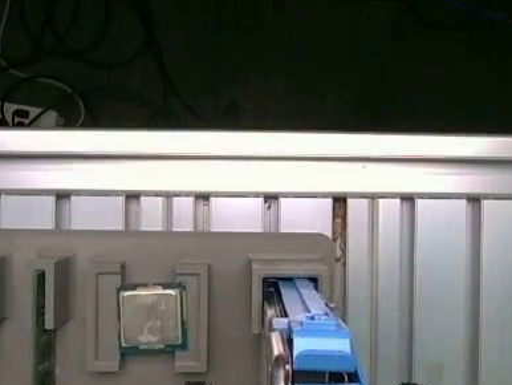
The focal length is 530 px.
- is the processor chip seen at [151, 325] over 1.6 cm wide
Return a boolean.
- true
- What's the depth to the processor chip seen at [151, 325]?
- 27.9 cm
